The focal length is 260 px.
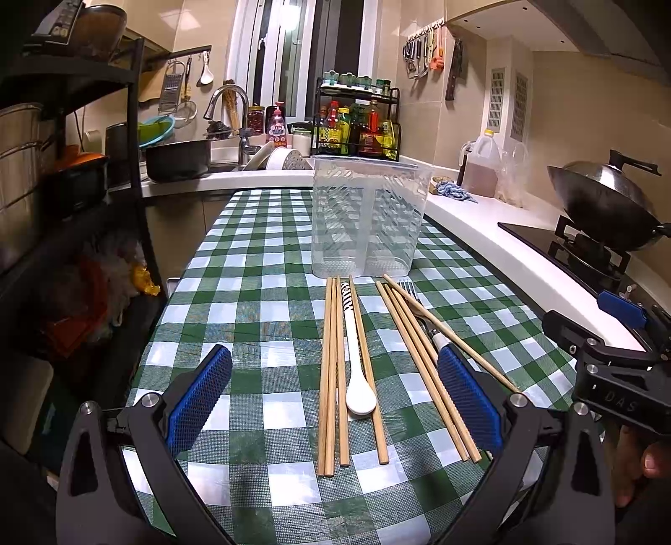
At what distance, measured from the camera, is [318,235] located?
12.39 inches

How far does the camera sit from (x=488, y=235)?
39.5cm

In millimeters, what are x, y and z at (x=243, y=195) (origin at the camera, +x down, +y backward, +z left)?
(-221, -678, 263)

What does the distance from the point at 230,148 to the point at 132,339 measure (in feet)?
3.196

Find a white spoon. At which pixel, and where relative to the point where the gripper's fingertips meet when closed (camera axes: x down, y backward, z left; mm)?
(357, 365), offset (44, -79, -18)

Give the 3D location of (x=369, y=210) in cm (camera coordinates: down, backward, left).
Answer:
(-7.5, -30.5, -4.0)

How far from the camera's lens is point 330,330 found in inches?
9.84

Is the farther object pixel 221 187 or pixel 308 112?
pixel 308 112

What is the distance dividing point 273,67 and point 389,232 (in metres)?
1.301

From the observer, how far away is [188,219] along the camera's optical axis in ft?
2.325

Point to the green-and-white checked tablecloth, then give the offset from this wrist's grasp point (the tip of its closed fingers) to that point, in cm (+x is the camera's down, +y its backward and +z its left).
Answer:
[260, 294], offset (-1.0, -16.4, 8.9)

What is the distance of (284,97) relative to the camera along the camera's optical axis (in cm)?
111.7

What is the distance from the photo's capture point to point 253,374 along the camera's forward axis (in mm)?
198

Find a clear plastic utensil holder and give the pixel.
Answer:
(369, 218)

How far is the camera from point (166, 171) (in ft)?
1.853

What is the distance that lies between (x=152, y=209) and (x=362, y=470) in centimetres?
87.0

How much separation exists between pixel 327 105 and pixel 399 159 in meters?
0.430

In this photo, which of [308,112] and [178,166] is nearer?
[178,166]

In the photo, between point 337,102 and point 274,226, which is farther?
point 337,102

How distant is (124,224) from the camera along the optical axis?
61.1cm
